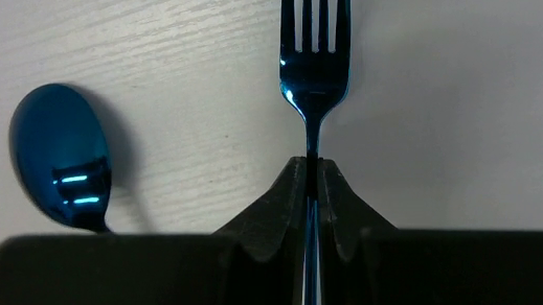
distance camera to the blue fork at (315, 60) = 5 inches
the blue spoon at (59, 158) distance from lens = 6 inches
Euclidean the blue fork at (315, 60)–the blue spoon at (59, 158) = 4 inches
